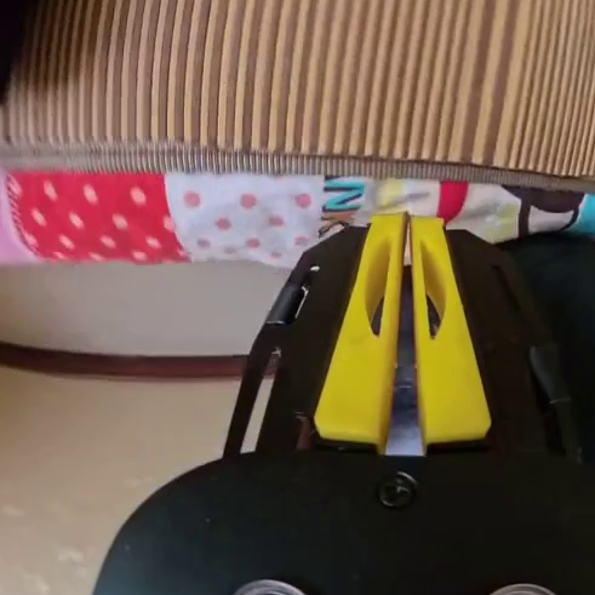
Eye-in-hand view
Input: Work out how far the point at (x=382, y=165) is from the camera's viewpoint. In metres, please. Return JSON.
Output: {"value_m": 0.191}
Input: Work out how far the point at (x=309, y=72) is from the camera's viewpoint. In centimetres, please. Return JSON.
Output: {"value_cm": 16.0}
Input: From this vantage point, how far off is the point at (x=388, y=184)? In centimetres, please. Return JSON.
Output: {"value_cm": 20.1}
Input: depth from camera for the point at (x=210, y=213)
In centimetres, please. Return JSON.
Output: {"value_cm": 20.5}
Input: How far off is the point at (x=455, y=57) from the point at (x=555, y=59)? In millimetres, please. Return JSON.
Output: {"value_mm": 88}
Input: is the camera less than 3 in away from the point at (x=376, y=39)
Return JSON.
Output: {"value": false}
